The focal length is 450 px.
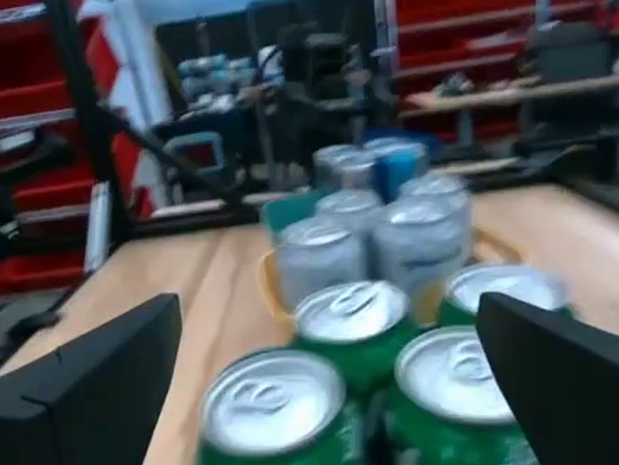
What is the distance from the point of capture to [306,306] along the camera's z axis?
0.226 m

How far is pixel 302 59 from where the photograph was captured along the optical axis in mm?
603

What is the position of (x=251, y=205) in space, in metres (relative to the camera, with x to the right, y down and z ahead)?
(-0.103, -0.047, 0.783)

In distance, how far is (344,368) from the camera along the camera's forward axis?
7.61 inches

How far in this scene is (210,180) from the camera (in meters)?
0.785

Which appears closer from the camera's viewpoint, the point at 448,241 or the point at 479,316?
the point at 479,316

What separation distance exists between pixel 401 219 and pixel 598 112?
3.332 metres

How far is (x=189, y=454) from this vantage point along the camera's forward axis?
31.1 centimetres

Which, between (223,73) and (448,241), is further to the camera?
(223,73)

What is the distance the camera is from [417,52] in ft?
10.892

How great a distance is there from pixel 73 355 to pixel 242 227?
685mm

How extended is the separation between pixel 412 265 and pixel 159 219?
61.0 cm

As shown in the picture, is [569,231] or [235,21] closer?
[569,231]

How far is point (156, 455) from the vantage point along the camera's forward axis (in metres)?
0.313

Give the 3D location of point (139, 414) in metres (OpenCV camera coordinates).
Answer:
(-0.032, 0.034, 0.084)

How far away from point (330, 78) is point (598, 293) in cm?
38.3

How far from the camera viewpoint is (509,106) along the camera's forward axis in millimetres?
3094

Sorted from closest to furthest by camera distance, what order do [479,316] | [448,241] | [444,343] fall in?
1. [479,316]
2. [444,343]
3. [448,241]

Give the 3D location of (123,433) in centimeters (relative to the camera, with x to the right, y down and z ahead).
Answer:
(-3.3, 3.5, 7.7)

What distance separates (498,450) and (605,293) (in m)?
0.364

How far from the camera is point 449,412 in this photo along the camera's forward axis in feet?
0.500

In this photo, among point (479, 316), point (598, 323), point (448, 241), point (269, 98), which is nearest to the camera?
point (479, 316)

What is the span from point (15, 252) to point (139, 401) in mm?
873
